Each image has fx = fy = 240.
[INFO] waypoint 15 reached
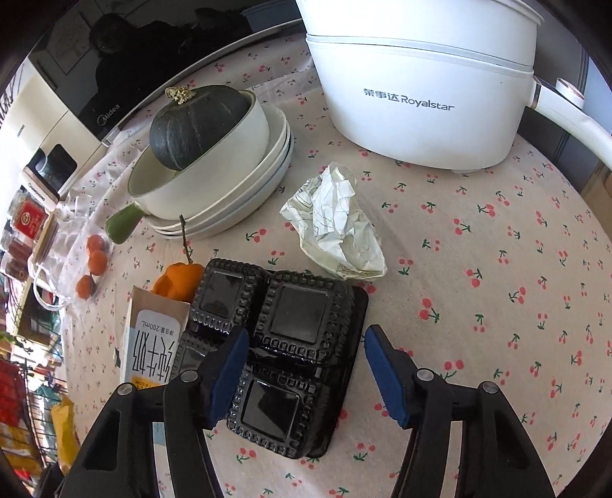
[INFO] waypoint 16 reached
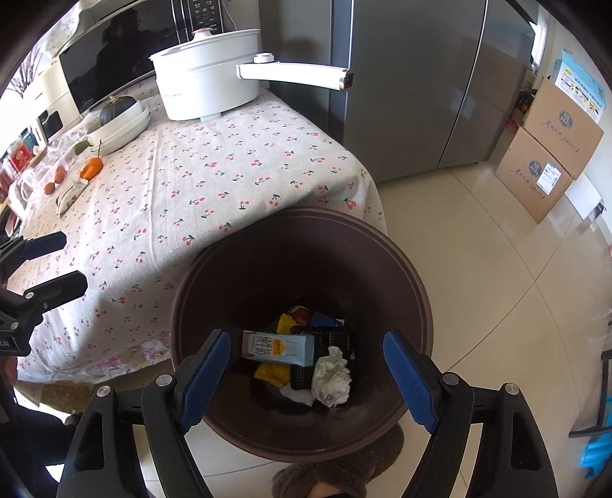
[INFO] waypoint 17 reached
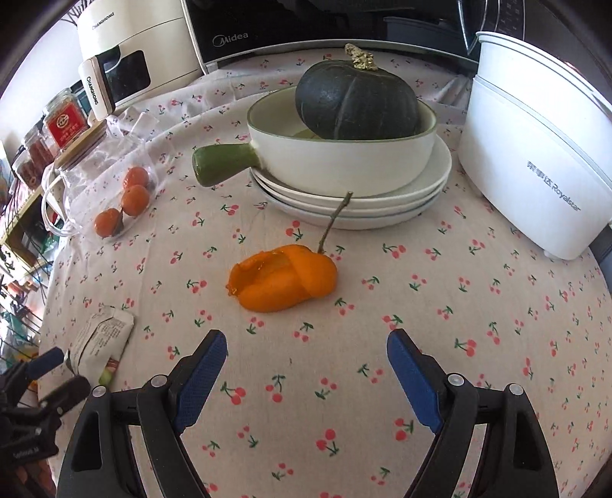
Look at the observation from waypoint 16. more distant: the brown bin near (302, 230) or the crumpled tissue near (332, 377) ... The crumpled tissue
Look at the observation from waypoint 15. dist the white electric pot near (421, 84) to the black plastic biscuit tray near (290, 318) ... 167 millimetres
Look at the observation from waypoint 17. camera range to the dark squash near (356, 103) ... 121 millimetres
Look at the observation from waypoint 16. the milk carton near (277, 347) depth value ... 344 millimetres
